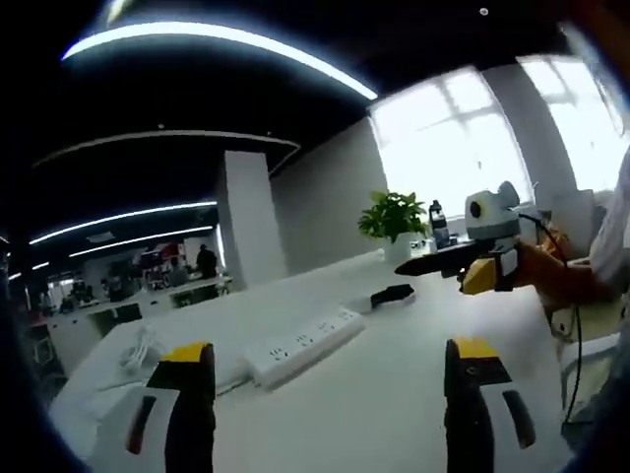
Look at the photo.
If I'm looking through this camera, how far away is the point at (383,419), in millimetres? Roughly 127 millimetres.
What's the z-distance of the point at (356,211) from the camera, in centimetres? Roughly 276.5 centimetres.
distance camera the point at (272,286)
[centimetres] Roughly 99.3 centimetres.
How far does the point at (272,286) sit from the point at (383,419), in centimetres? Roughly 92.1 centimetres.
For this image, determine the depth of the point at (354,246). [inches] Roughly 113.5 inches.
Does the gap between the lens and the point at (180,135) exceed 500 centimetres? No.
